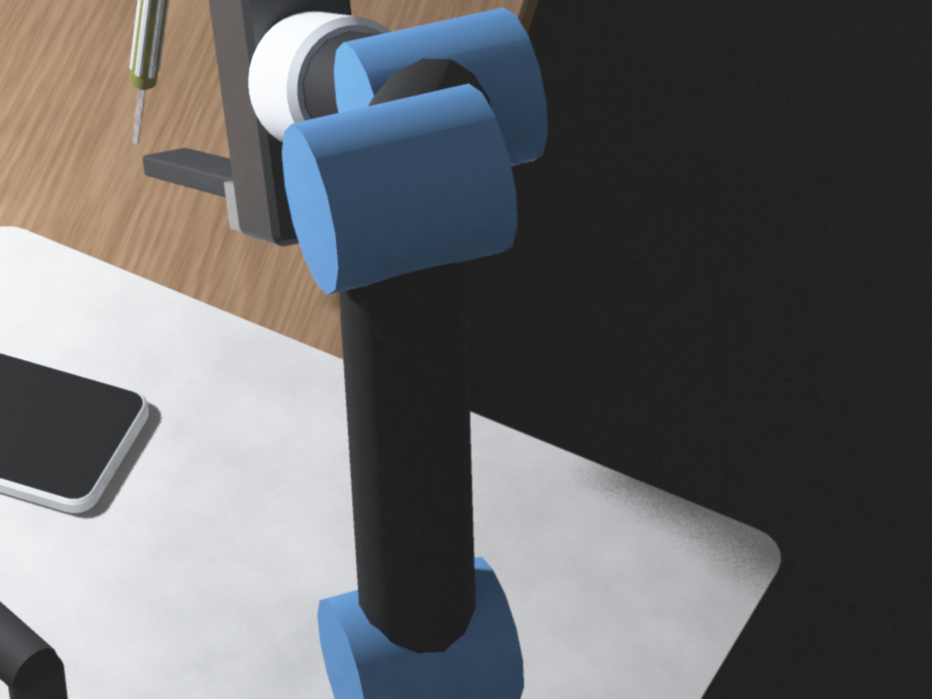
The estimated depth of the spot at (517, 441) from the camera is 1.24m.
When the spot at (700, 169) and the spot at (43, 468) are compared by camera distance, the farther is the spot at (700, 169).
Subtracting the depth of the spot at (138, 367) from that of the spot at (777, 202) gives 1.07m.
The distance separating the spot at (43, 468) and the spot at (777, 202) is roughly 1.22m.
